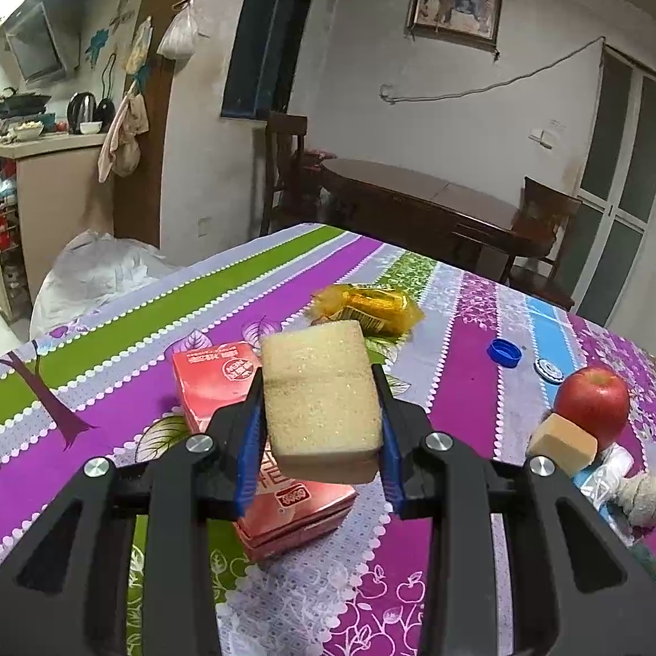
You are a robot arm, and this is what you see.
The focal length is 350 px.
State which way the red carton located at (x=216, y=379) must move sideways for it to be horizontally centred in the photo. Right.
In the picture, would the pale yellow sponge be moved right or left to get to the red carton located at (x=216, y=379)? Left.
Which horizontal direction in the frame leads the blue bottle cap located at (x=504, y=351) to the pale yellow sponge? Left.
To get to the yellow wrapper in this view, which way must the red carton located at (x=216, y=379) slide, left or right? Right.
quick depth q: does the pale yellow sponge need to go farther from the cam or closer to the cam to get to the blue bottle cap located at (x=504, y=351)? Farther.
